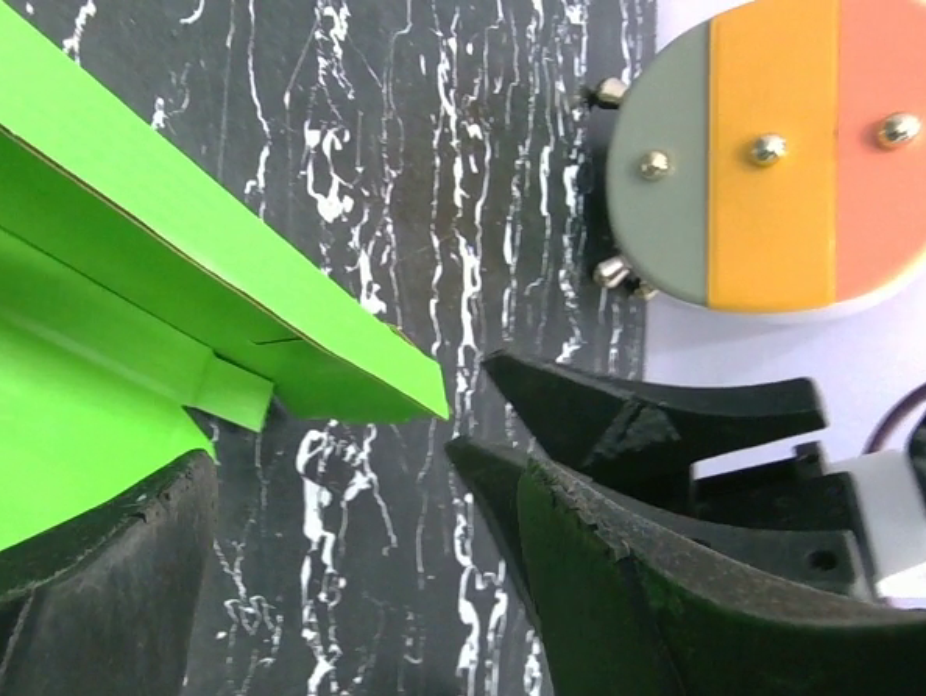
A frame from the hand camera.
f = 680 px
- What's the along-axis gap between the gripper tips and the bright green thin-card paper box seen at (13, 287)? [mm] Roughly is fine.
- approx. 55 millimetres
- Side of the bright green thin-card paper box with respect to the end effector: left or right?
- left
